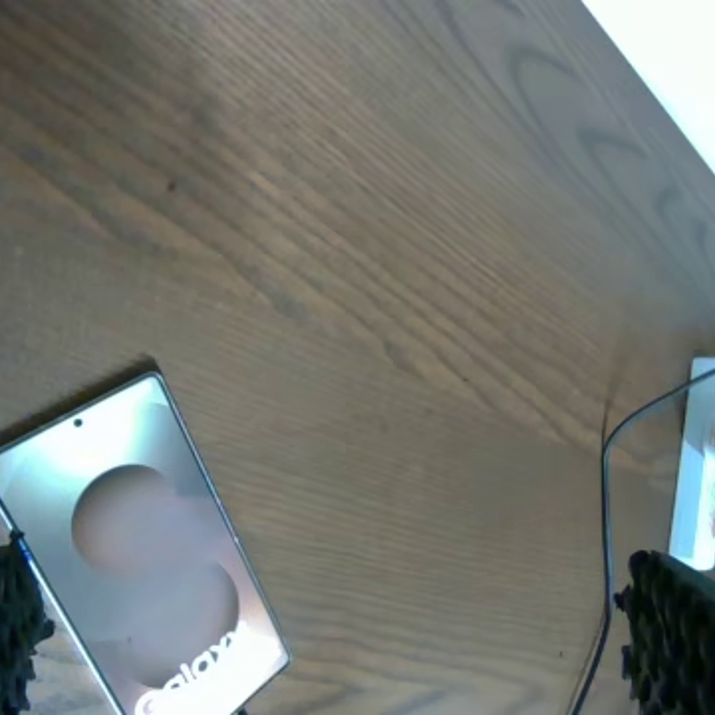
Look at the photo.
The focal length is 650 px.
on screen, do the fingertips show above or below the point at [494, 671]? Above.
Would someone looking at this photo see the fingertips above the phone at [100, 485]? No.
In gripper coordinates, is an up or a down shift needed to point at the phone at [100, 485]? Down.
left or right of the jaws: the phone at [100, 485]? Left.
